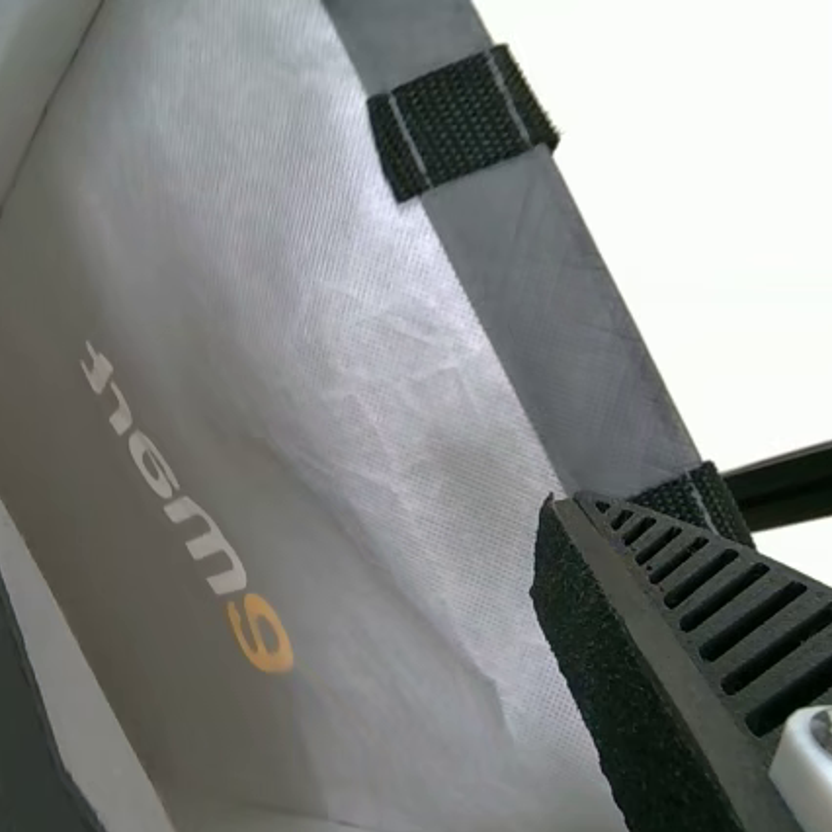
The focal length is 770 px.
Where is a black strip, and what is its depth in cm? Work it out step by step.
Pixel: (465, 118)
Edges: (380, 150), (532, 94)
Span in the image = sqrt((532 - 380)^2 + (150 - 94)^2) = 162 px
Actual span ≈ 3.5 cm
Depth = focal length * actual span / span in the image = 770 * 3.5 / 162 = 16.6 cm
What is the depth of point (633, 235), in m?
0.49
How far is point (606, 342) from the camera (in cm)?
17.6
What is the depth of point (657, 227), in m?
0.48
